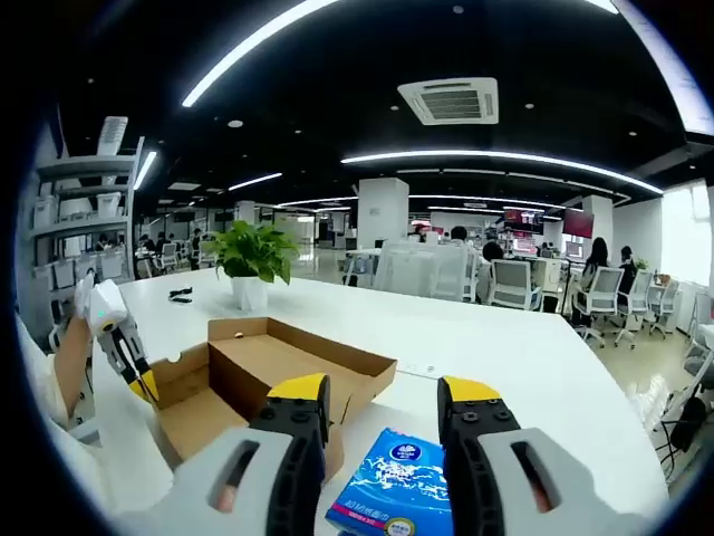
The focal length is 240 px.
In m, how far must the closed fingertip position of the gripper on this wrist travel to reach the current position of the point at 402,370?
0.38

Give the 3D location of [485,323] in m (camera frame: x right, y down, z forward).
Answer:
(0.382, 0.179, 0.736)

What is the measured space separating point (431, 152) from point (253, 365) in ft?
13.03

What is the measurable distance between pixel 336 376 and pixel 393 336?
328 mm

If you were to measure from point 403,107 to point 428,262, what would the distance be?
7.418ft

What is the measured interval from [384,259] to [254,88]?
2.47 meters

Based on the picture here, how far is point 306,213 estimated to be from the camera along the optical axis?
5.19 meters

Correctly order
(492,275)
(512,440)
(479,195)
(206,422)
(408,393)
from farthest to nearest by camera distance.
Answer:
1. (479,195)
2. (492,275)
3. (408,393)
4. (206,422)
5. (512,440)

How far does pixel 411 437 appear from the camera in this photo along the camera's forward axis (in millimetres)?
153

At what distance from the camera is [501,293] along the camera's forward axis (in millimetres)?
2344

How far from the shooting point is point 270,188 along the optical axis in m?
5.10

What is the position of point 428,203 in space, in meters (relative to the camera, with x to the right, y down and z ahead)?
(1.280, -1.618, 5.347)

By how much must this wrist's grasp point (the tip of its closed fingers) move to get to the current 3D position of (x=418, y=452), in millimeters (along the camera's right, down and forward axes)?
(21, 79, 6)

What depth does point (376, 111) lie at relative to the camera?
2.43 metres

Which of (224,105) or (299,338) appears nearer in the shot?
(299,338)

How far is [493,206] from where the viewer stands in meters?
4.91

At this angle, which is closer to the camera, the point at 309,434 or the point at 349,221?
the point at 309,434

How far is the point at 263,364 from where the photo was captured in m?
0.31

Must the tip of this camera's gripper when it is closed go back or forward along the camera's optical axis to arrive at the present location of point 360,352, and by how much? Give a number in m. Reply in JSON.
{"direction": "forward", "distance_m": 0.243}

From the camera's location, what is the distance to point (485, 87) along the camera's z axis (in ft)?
4.89

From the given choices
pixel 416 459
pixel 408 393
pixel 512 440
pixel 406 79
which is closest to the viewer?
pixel 512 440

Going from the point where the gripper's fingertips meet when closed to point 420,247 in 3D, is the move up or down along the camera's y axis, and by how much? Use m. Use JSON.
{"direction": "up", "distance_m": 0.179}

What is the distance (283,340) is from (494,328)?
0.63 meters

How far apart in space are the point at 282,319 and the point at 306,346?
1.132 ft

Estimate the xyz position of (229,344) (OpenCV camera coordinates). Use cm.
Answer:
(-26.1, 13.0, 34.6)

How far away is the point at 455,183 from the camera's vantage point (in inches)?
198.80

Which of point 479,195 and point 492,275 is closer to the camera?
point 492,275
